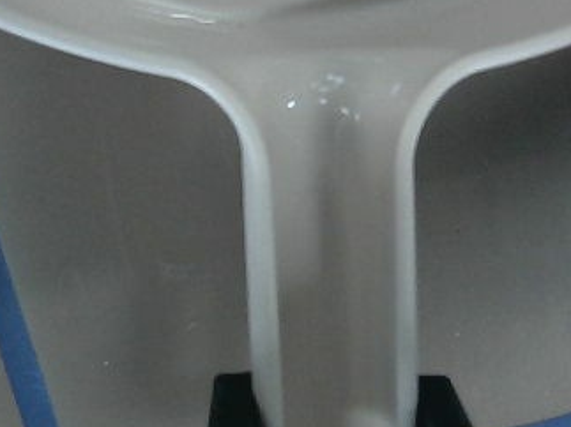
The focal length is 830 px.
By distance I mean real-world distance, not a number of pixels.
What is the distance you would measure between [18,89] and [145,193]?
0.152 feet

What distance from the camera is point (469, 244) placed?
256mm

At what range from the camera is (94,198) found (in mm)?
242

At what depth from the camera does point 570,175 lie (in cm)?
25.5

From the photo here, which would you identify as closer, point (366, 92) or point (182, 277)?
point (366, 92)

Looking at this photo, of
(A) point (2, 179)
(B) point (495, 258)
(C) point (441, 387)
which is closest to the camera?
(C) point (441, 387)

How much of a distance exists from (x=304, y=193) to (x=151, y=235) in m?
0.10

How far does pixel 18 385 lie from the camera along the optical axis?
9.87 inches

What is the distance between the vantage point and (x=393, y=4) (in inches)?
7.51

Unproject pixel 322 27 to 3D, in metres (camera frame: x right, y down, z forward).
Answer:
(0.008, -0.041, 0.181)

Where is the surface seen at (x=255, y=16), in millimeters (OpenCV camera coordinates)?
(-7, -45, 191)

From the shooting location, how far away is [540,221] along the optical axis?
25.7 cm

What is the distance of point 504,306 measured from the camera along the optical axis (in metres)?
0.26

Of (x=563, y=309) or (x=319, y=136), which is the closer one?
(x=319, y=136)

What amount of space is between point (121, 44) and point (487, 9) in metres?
0.08

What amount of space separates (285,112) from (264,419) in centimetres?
5.6

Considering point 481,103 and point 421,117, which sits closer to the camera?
point 421,117

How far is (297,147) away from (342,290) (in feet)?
0.09

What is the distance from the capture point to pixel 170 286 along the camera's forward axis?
24.9 centimetres

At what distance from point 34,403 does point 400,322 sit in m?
0.15

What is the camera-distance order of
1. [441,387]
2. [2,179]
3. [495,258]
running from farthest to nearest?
1. [495,258]
2. [2,179]
3. [441,387]

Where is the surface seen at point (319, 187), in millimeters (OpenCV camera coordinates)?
(6, -5, 151)

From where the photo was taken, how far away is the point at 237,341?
10.03 inches
